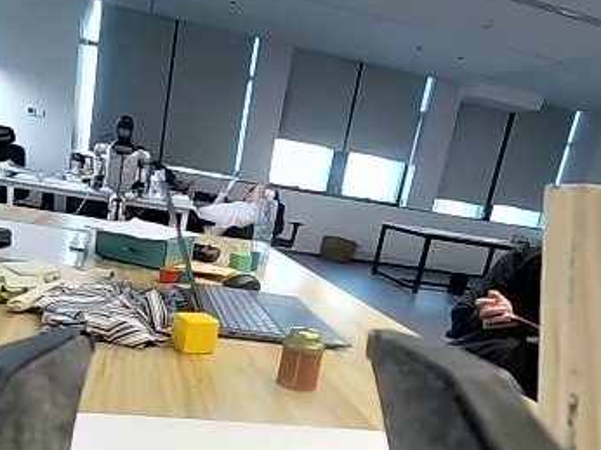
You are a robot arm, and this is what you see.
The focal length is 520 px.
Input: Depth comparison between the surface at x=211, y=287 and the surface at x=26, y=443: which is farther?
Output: The surface at x=211, y=287
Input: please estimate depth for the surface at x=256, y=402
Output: 55.7 cm
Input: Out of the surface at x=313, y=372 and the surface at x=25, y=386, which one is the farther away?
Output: The surface at x=313, y=372
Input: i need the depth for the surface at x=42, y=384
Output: 7.2 cm
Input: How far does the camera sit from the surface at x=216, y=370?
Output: 61.7 cm
